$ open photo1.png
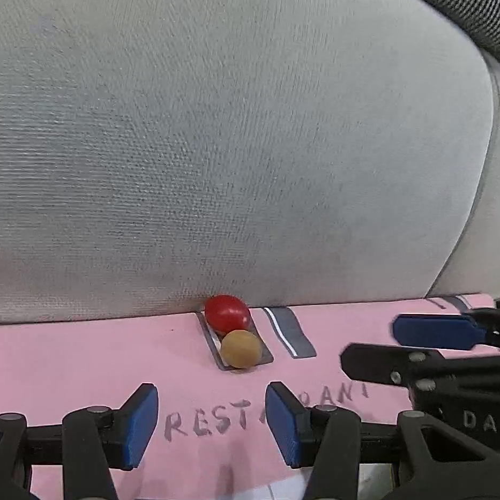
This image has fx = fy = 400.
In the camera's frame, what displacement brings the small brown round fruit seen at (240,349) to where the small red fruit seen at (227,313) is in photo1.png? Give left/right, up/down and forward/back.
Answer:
0.8 cm to the left; 2.4 cm up; 1.7 cm forward
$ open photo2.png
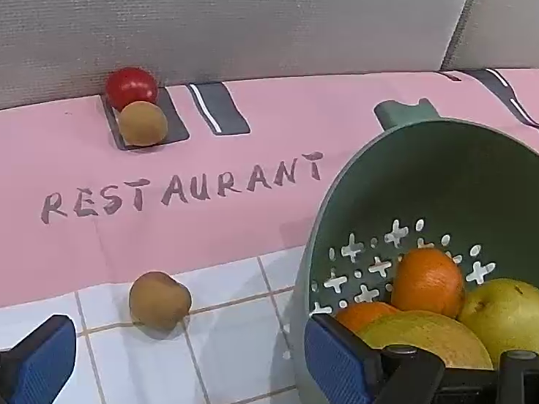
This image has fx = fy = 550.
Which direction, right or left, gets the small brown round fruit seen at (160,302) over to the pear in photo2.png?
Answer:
right
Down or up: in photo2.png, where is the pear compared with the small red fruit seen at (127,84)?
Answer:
down
